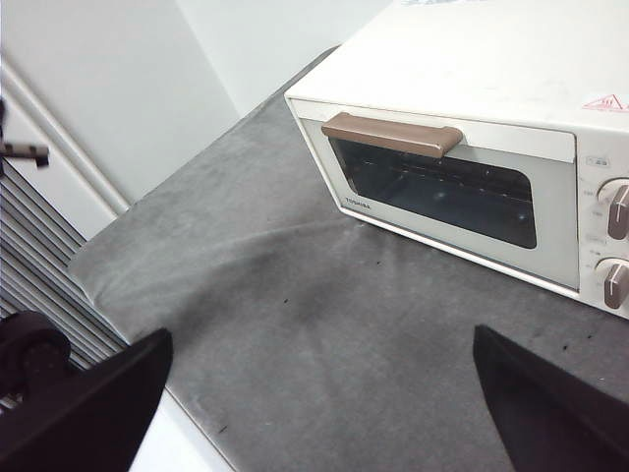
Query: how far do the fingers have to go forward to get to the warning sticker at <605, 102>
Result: 17.7 centimetres
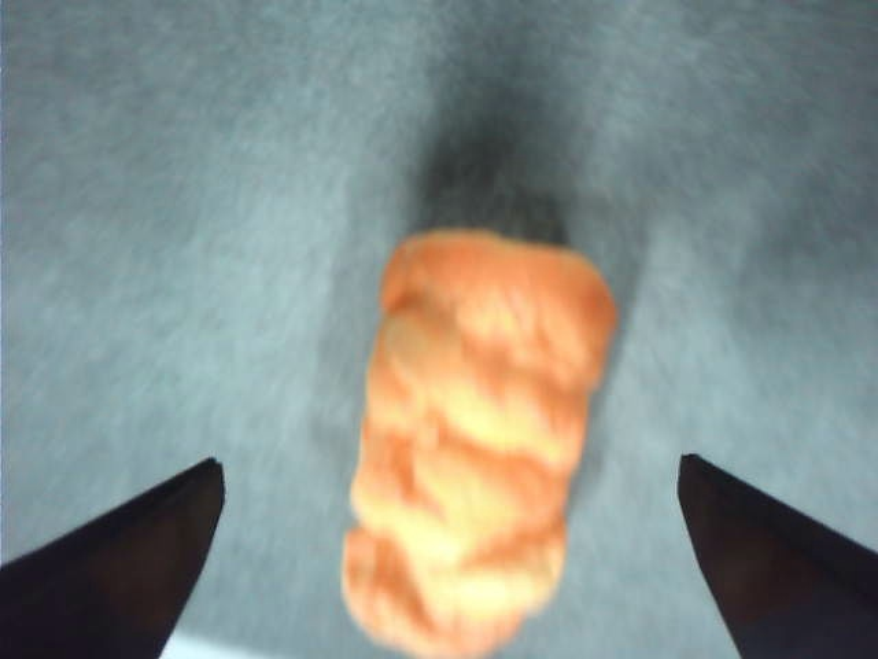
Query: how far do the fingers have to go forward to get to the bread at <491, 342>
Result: 2.3 centimetres
